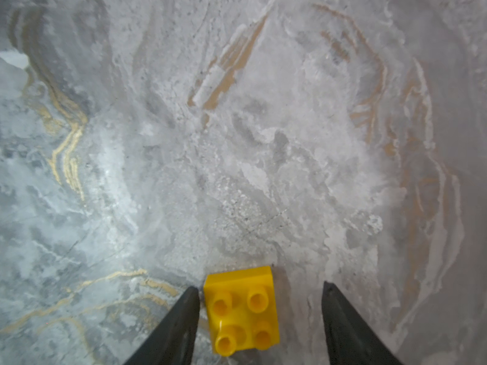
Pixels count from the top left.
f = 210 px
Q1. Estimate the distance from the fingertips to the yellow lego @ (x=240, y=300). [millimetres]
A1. about 7 millimetres

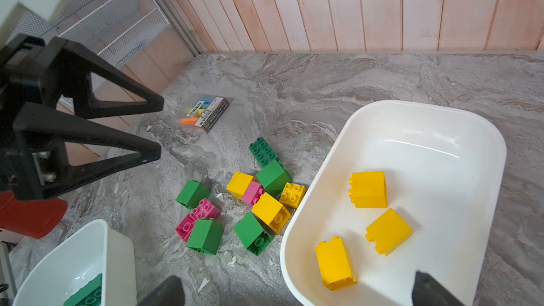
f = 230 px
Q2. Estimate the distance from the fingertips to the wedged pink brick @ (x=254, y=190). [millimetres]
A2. about 262 millimetres

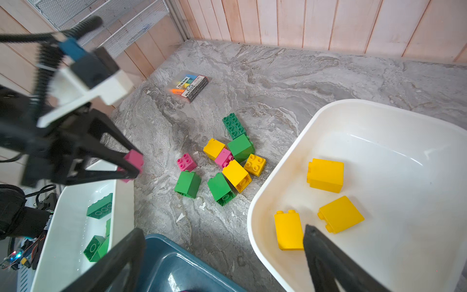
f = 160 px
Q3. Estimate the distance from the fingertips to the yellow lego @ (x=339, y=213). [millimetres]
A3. about 199 millimetres

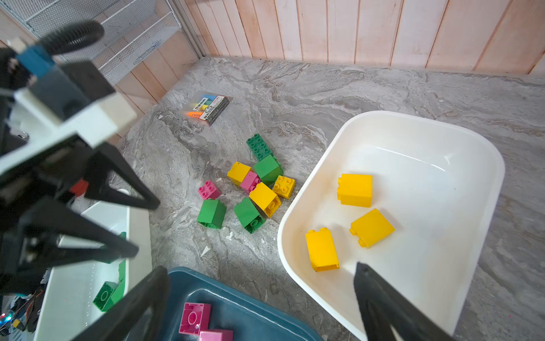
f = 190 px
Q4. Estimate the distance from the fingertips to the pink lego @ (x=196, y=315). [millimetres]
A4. about 228 millimetres

